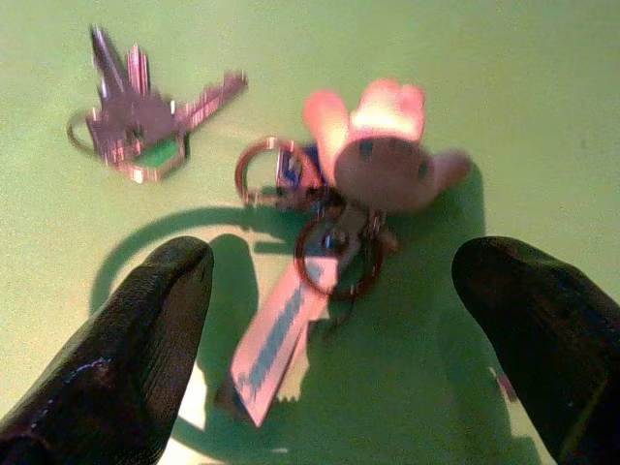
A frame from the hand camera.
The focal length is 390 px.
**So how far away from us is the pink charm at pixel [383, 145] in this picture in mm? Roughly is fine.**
104 mm

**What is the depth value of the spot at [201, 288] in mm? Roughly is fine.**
90 mm

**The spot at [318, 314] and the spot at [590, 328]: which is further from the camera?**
the spot at [318, 314]

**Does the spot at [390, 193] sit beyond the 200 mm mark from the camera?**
no

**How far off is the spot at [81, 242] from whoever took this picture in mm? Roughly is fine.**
119 mm

